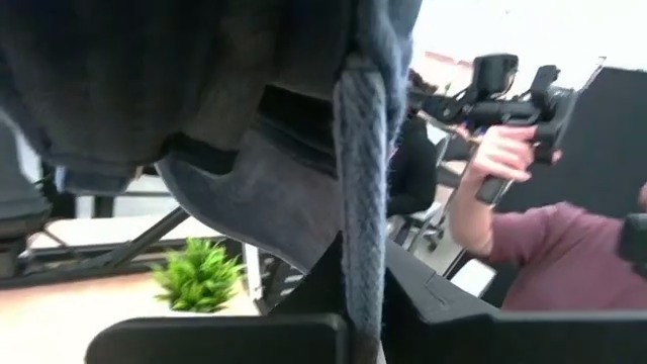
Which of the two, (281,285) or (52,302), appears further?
(281,285)

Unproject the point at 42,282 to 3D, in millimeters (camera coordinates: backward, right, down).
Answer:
(-509, -445, 153)

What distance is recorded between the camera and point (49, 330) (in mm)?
452

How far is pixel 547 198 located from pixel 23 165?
1.865 metres

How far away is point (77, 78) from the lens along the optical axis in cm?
7.7

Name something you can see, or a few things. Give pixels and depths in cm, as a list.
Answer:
- hat (361, 202): 6.3 cm

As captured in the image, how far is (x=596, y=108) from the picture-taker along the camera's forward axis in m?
1.511

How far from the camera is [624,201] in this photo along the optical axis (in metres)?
1.404

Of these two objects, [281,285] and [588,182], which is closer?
[281,285]

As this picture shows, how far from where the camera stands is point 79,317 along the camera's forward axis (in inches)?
18.99

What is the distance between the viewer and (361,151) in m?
0.060

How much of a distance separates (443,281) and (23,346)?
0.582 metres

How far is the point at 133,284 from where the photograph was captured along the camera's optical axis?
567 mm

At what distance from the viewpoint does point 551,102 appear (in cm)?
42.4

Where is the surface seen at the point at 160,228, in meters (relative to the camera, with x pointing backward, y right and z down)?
(-0.583, -0.297, 0.076)

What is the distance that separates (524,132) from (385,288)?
446 mm

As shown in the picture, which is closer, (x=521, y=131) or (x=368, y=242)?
(x=368, y=242)

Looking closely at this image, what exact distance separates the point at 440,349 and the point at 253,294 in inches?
25.03
